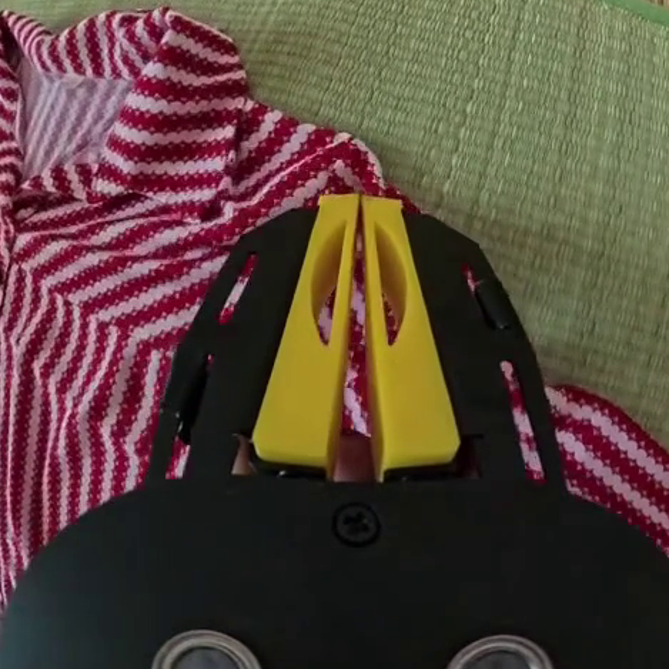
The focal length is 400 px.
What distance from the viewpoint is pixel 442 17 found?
0.171 metres

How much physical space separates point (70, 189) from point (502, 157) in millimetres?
258

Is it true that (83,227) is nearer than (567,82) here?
No

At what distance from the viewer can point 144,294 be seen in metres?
0.210

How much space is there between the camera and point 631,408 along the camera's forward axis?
0.168 meters

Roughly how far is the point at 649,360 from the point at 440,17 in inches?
8.55

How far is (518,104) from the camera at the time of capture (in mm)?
167

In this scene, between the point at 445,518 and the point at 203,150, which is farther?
the point at 203,150

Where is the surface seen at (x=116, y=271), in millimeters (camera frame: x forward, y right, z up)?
(213, -126, 30)

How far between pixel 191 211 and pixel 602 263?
0.211m

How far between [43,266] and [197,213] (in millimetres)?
123

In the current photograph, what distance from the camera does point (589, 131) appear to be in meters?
0.161

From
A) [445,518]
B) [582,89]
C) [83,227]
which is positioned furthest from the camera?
[83,227]

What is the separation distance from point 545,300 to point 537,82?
11.5 centimetres

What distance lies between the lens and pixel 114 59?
0.197 metres

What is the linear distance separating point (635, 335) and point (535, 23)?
179 mm

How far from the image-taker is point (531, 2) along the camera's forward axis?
15.8cm

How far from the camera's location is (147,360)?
21.2cm

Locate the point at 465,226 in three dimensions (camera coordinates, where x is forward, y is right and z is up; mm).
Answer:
(178, 62, 49)

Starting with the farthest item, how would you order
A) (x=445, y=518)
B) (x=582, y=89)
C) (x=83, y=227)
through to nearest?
(x=83, y=227) > (x=582, y=89) > (x=445, y=518)

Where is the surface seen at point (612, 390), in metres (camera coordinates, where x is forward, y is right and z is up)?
(0.169, 0.132, -0.035)

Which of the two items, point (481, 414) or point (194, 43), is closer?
point (481, 414)

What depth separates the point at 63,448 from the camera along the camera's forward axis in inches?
9.07
